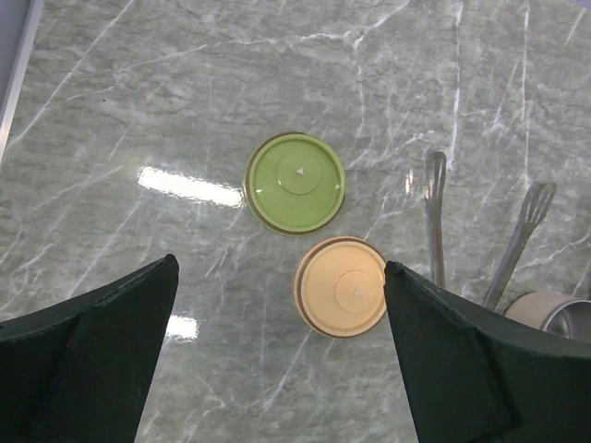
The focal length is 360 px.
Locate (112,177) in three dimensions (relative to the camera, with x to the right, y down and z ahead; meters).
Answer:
(-0.185, -0.047, 0.365)

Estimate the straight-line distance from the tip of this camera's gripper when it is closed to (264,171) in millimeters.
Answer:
250

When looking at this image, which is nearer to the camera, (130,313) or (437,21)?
(130,313)

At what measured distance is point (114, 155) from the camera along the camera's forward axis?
0.365 meters

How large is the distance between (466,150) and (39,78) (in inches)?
18.87

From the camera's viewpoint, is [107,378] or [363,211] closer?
[107,378]

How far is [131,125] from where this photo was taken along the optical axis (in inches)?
14.53

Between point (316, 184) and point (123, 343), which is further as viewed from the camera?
point (316, 184)

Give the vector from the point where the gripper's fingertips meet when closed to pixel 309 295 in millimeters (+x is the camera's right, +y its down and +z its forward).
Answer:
(23, 61, 247)

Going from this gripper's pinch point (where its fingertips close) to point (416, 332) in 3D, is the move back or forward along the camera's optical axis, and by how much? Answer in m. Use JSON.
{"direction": "back", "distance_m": 0.040}

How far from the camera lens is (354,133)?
41.8 cm

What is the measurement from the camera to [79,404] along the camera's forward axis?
0.083 meters

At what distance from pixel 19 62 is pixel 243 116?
0.221 meters

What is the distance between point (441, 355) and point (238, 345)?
32.9 cm

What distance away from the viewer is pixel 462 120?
44.7 cm

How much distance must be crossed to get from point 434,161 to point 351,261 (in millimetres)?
162

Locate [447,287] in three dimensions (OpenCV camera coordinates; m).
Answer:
(0.188, 0.078, 0.441)

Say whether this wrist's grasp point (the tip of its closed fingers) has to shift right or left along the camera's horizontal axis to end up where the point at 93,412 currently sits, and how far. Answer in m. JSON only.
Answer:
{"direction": "left", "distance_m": 0.044}

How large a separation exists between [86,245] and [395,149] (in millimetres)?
354

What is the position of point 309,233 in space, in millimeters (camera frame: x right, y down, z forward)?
(17, 11, 397)

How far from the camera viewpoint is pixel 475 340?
0.074m

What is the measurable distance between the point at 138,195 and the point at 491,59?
0.459 m

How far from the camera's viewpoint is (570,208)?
0.480 meters

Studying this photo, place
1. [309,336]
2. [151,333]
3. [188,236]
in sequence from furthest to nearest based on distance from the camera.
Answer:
1. [309,336]
2. [188,236]
3. [151,333]

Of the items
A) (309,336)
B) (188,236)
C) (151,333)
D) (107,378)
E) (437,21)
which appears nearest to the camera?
(107,378)

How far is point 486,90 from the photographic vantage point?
0.455 m

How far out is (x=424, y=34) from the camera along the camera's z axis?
0.438 m
